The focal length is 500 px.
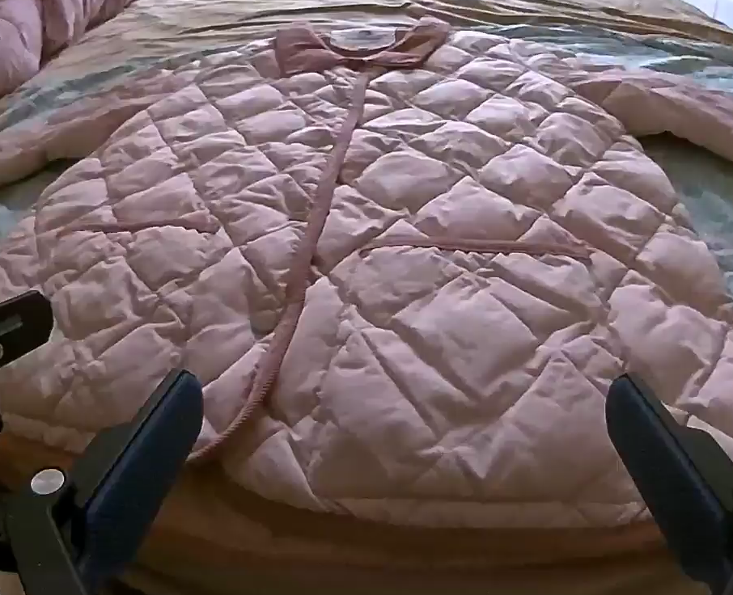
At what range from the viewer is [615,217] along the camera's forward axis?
0.959 ft

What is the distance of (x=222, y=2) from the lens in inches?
38.05

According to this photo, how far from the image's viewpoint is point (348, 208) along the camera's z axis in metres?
0.335

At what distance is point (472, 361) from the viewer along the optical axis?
228mm

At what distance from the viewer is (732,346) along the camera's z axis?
8.26 inches

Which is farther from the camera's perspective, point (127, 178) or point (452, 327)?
point (127, 178)

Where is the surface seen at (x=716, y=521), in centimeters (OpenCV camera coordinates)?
(5.7, 4.0, 6.2)

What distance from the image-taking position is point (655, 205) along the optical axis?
0.302 meters

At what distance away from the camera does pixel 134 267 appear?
0.294 metres

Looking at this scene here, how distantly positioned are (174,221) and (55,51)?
986 millimetres

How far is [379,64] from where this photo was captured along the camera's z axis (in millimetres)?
539

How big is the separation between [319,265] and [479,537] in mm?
182

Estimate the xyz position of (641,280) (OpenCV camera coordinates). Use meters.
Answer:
(0.159, -0.006, 0.258)

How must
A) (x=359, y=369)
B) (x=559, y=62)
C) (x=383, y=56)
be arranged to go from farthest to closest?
1. (x=383, y=56)
2. (x=559, y=62)
3. (x=359, y=369)

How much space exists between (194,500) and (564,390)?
7.14 inches

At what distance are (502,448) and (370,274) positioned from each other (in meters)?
0.126

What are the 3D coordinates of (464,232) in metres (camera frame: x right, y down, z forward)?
(0.061, -0.040, 0.304)

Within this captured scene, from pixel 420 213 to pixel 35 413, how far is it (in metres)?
0.275

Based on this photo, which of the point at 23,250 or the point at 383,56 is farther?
the point at 383,56

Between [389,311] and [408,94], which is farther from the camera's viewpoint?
[408,94]

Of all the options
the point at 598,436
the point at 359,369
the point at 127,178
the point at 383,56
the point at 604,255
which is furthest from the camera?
the point at 383,56

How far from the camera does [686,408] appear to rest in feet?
0.636

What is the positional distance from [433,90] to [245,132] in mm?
195
